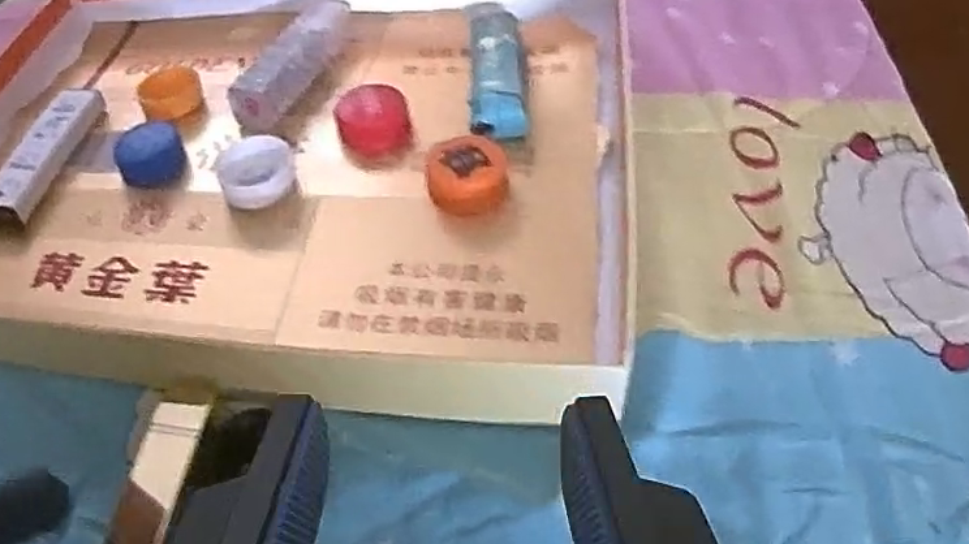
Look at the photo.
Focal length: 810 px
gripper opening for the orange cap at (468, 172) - 28 millimetres
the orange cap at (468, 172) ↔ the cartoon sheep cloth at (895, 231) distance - 161 millimetres
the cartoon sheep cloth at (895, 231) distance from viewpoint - 267 millimetres
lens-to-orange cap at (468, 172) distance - 283 millimetres
